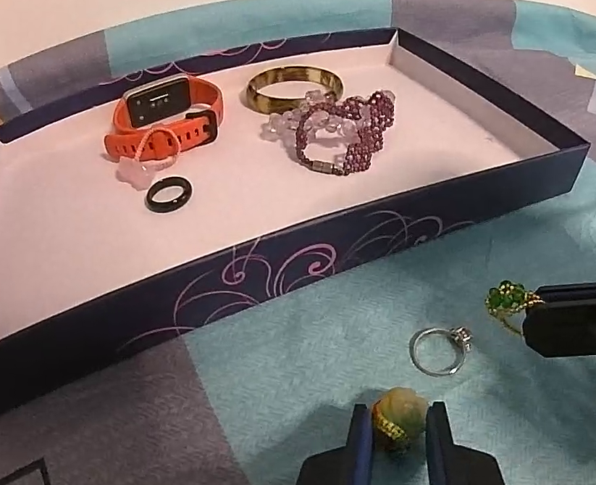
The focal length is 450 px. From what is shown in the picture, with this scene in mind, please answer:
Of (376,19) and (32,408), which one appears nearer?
(32,408)

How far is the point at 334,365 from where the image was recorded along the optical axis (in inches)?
5.52

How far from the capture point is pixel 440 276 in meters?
0.166

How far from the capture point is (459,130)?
0.250 meters

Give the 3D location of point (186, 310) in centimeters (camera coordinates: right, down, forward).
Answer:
(-3.7, 2.1, 14.4)

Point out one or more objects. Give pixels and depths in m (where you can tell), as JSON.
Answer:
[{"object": "silver ring", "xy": [439, 351]}, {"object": "yellow-green bead ring", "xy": [398, 412]}, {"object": "dark blue tray", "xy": [261, 285], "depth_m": 0.152}]

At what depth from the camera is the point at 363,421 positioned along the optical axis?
10.7 cm

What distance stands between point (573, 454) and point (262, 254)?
0.119m

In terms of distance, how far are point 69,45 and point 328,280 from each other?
0.294 meters

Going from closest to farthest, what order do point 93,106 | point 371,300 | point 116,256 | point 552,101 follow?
point 371,300
point 116,256
point 93,106
point 552,101

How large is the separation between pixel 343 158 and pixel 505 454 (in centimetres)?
16.0

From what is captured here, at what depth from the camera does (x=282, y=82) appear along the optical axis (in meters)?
0.298

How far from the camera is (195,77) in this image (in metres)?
0.262

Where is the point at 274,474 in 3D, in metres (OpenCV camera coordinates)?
(-0.009, 0.065, 0.115)

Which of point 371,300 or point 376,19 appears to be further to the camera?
point 376,19

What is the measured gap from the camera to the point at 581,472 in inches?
4.07

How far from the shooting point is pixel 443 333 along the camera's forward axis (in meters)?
0.146

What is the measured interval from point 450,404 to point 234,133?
0.600 ft
